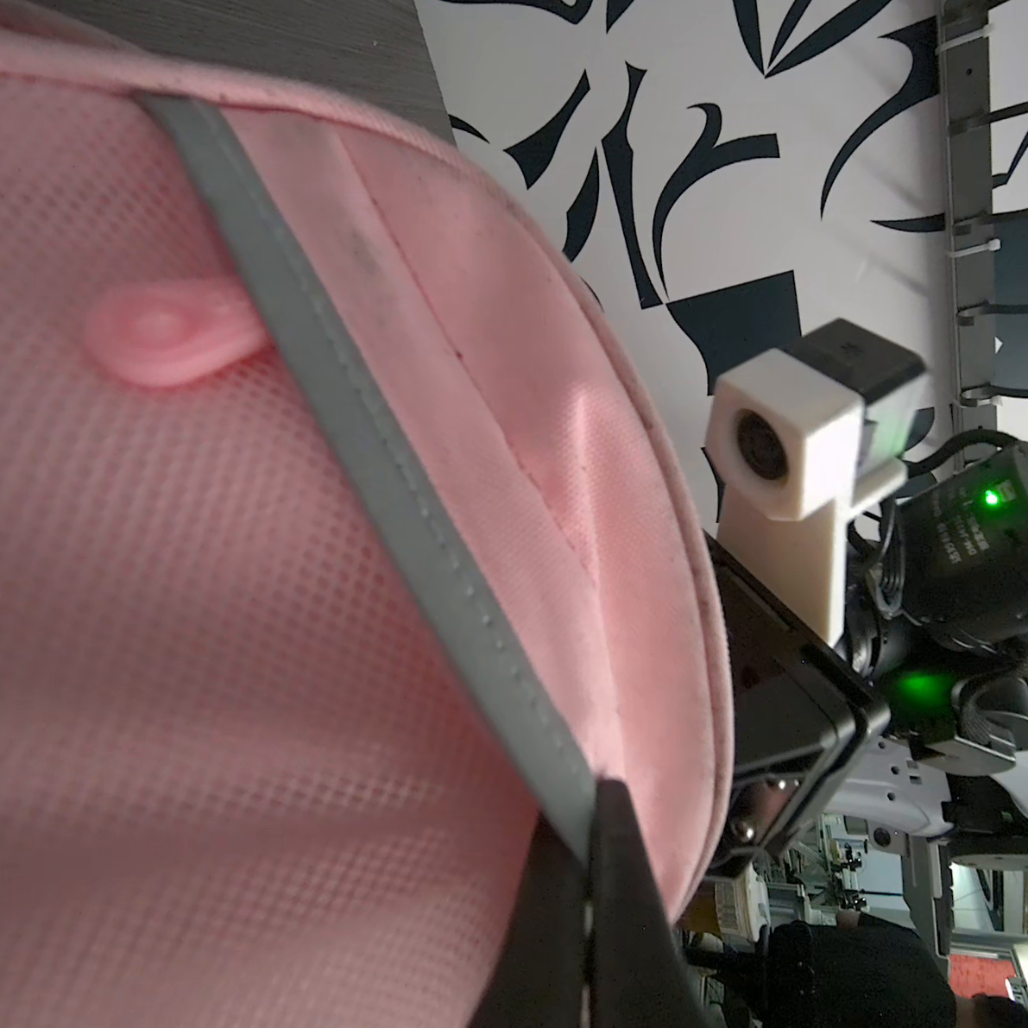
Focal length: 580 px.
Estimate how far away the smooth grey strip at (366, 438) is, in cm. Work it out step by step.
Real span: about 10.8 cm
Opposite edges: (177, 97), (589, 840)
Span in pixels = sqrt((589 - 177)^2 + (840 - 97)^2) = 850 px
Depth = focal length * real span / span in pixels = 580 * 10.8 / 850 = 7.4 cm
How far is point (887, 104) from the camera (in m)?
0.52
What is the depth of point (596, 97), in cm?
57.7
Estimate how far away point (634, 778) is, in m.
0.11
